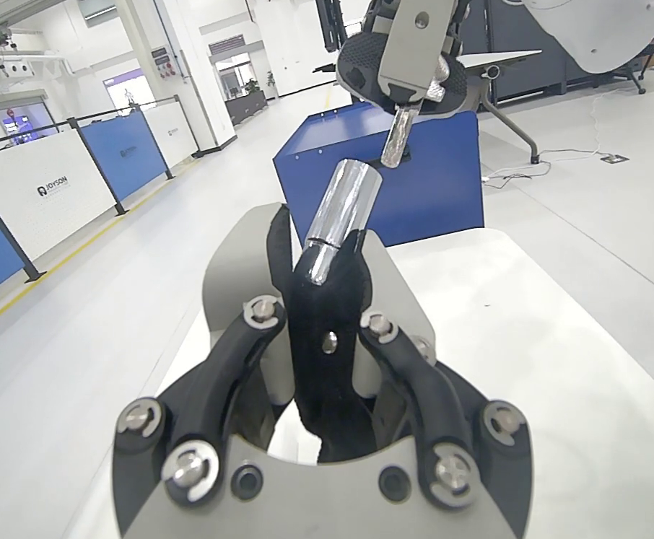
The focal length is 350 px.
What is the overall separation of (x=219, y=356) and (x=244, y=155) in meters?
5.61

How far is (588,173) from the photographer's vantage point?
2071 mm

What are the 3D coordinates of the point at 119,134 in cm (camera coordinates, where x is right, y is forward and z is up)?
(-269.9, 425.5, 174.3)

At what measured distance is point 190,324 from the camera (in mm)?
1749

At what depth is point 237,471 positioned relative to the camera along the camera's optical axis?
0.06m

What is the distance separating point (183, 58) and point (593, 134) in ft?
18.02

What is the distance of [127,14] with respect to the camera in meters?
4.53

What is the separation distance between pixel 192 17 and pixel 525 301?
6591mm

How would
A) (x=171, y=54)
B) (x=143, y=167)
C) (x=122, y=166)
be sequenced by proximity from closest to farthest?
1. (x=122, y=166)
2. (x=143, y=167)
3. (x=171, y=54)

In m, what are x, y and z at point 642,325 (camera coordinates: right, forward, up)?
(1.040, 1.109, -0.189)

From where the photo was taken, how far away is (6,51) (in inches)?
189.97

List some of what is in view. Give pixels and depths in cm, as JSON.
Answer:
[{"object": "lock", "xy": [342, 198], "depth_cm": 12.7}]

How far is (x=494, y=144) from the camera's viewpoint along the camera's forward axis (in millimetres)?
2924

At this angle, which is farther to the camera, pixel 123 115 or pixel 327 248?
pixel 123 115

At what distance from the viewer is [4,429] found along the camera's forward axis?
1.39m

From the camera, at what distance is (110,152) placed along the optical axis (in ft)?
13.32

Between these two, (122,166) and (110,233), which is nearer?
(110,233)

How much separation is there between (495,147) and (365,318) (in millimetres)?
3286
